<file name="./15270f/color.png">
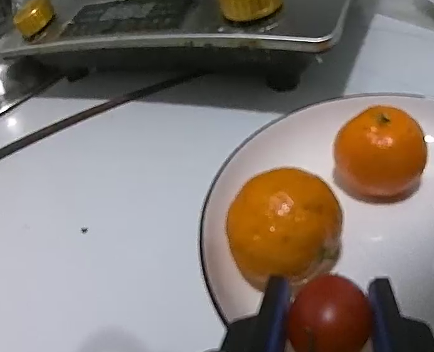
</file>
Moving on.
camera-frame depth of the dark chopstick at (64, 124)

305 millimeters

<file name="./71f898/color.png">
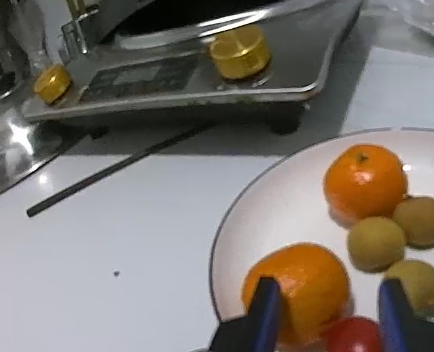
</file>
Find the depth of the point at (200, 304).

199 millimeters

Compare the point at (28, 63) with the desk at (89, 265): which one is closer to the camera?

the desk at (89, 265)

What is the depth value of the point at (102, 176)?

346 millimeters

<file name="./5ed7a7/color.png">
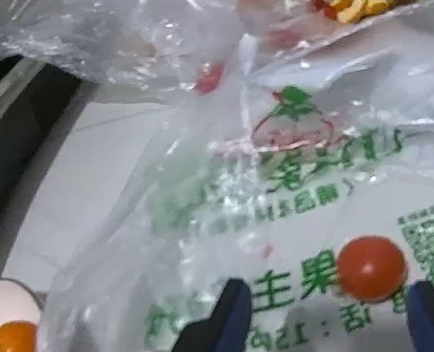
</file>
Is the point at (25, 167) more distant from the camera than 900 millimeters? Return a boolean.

false

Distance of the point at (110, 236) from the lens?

216 millimeters

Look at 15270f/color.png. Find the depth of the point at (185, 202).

209 millimeters

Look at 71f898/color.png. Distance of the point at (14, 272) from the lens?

277 millimeters

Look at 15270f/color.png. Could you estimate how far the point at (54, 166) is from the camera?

265 millimeters

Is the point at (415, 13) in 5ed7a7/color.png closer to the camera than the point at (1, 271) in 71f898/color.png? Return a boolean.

true

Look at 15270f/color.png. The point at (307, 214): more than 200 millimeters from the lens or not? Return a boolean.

false

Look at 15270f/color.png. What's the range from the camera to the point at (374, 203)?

171 millimeters

